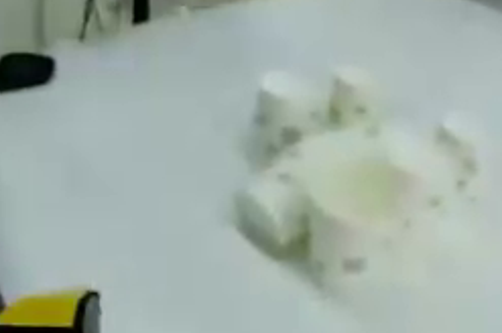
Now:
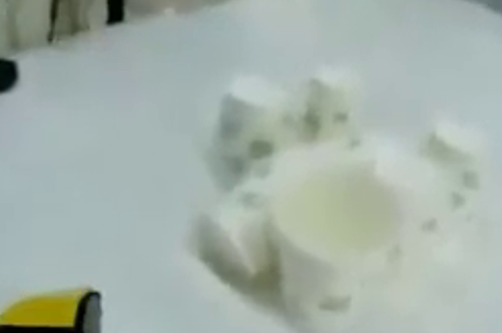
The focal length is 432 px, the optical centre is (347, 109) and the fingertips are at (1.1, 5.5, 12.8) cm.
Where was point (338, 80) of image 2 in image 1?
[358, 78]
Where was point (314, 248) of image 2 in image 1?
[342, 214]
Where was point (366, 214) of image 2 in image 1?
[383, 189]
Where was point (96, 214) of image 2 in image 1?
[140, 193]
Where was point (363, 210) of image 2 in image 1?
[380, 185]
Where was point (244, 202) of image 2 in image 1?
[279, 179]
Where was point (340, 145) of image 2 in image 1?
[360, 133]
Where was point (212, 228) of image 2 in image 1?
[249, 202]
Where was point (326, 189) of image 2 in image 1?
[349, 169]
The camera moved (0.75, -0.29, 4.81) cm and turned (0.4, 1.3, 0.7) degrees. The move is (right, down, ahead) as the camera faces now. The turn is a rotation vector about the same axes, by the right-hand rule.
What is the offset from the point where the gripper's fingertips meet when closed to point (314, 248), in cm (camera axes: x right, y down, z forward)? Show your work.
Match in image 1: (342, 214)
Lens distortion: small
Without the rotation = (342, 214) rotated by (-0.4, -1.3, -0.7) degrees = (333, 217)
Disparity in y = 217 − 248 = -31 px
Pixels from centre = 217 − 109 = 108 px
Depth = (focal length × move down − pixels from centre × move ahead) / disparity = (432 × (-0.29) − 108 × 4.81) / (-31) = (-125.28 − 519.48) / (-31) = -644.76 / (-31) = 20.8 cm
Right of the camera ≈ -1.7 cm
Down from the camera ≈ 7.0 cm
Offset = (right, down, depth) − fingertips = (-1.7, 7.0, 20.8) − (1.1, 5.5, 12.8) = (-2.8, 1.5, 8.0) cm
Between the fingers? no
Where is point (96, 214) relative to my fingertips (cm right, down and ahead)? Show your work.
Match in image 1: (140, 193)
Lens distortion: too large to triangulate
Depth ≈ 28.1 cm
Right of the camera ≈ -19.1 cm
Down from the camera ≈ 7.9 cm
Offset = (right, down, depth) − fingertips = (-19.1, 7.9, 28.1) − (1.1, 5.5, 12.8) = (-20.2, 2.4, 15.3) cm
Between the fingers? no
